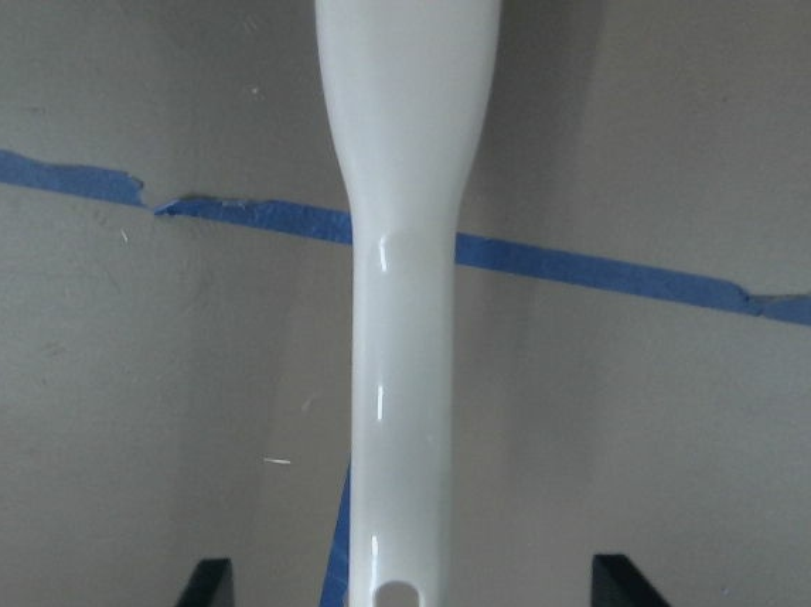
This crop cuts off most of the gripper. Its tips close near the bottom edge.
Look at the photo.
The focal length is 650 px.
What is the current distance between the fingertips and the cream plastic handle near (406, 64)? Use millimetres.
118 mm.
